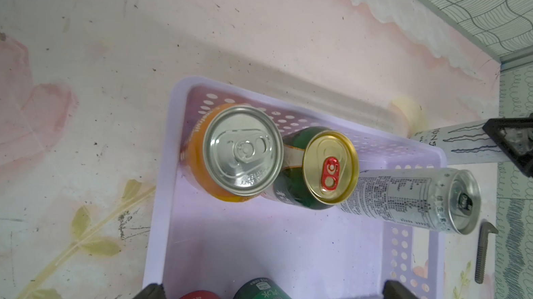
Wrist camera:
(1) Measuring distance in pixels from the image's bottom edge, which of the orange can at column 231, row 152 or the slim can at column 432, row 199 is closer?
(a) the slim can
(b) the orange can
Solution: (a)
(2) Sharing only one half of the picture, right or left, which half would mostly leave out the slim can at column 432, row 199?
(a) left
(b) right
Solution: (a)
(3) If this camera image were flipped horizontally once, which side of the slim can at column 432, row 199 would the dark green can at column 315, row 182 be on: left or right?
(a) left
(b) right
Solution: (b)
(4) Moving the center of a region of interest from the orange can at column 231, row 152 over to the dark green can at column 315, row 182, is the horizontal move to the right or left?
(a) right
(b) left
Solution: (a)
